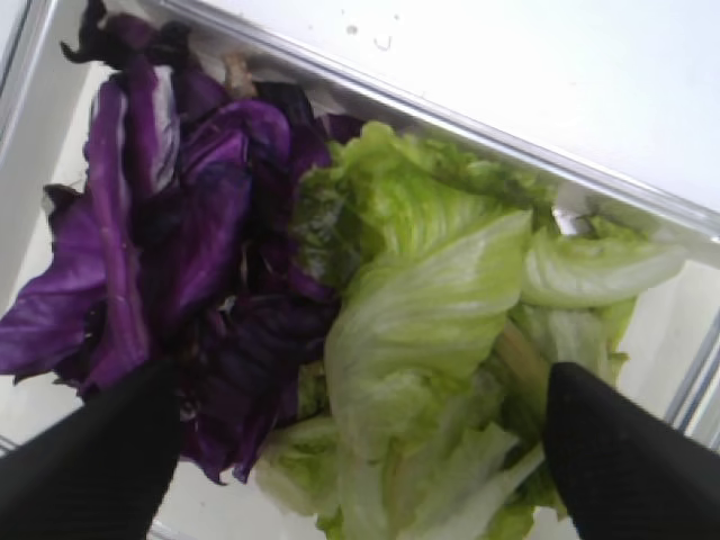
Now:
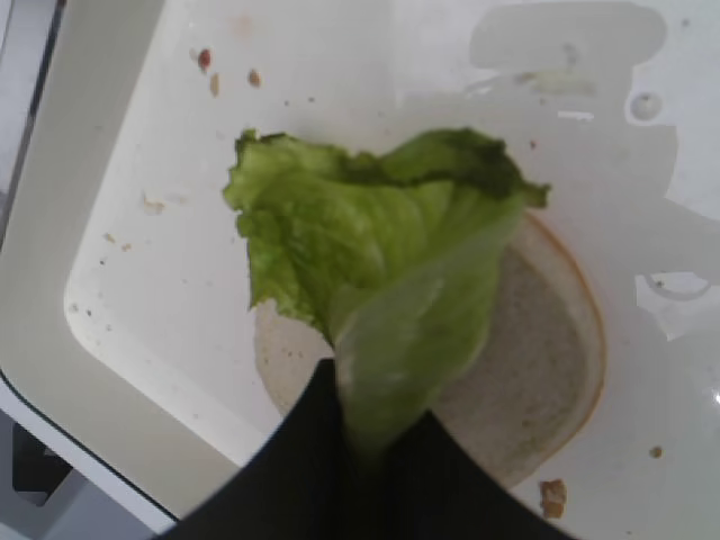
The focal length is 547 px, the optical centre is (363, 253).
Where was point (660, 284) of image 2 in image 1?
out of view
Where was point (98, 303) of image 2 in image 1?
out of view
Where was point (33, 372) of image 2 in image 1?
out of view
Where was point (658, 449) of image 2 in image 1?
out of view
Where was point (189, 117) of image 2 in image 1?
out of view
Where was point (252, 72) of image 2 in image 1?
out of view
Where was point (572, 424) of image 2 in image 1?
out of view
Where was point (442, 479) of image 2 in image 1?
on the gripper
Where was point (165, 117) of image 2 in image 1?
out of view
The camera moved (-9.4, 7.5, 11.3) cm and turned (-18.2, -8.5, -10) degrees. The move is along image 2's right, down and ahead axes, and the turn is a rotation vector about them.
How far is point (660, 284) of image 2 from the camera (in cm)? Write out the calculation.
In image 1: out of view, so can't triangulate
Estimated depth ≈ 13.3 cm
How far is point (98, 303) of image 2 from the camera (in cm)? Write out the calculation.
In image 1: out of view, so can't triangulate
Estimated depth ≈ 19.5 cm
